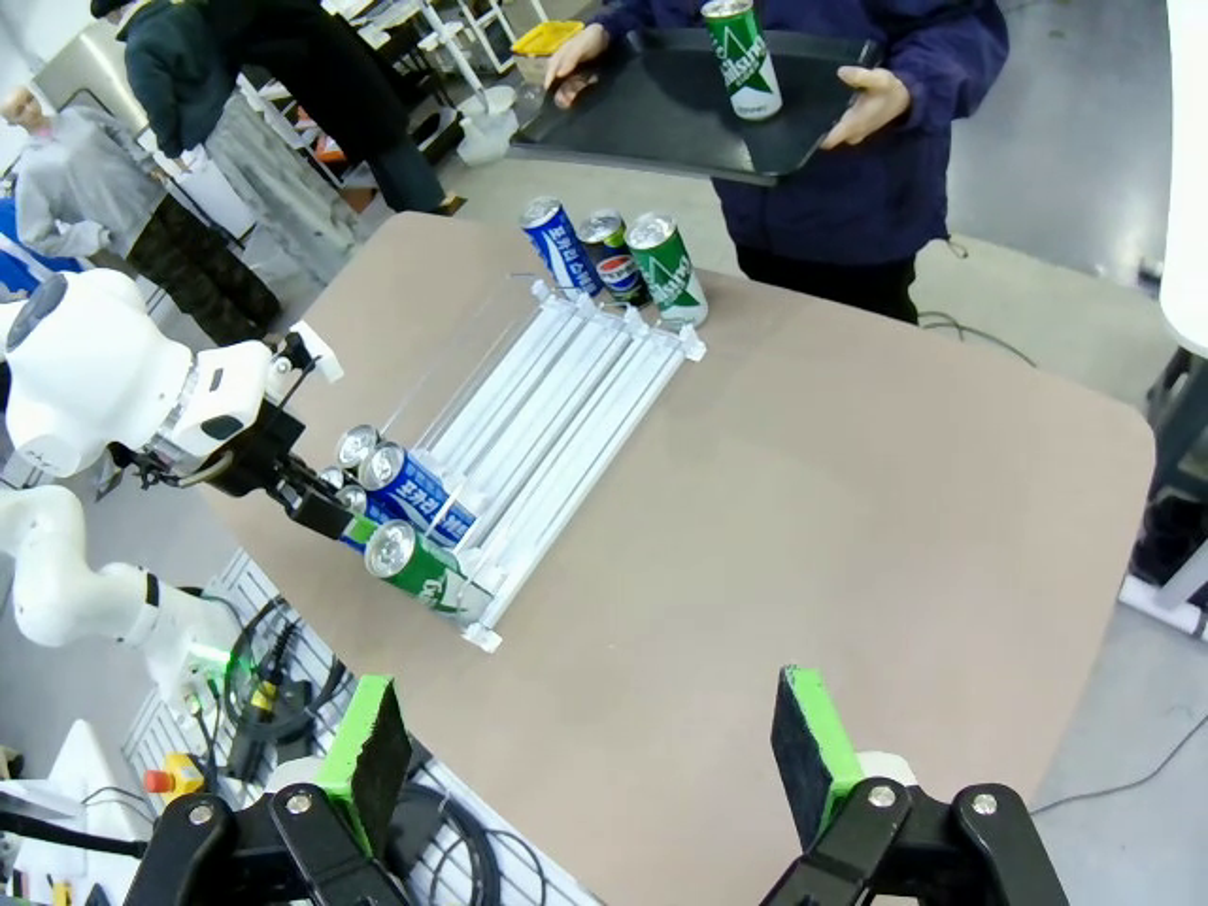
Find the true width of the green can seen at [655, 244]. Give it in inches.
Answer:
1.9 inches
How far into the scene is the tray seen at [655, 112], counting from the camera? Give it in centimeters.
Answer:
66.1 centimeters
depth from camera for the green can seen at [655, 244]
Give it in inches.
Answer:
25.0 inches
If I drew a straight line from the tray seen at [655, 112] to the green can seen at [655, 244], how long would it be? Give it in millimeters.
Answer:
165 millimeters
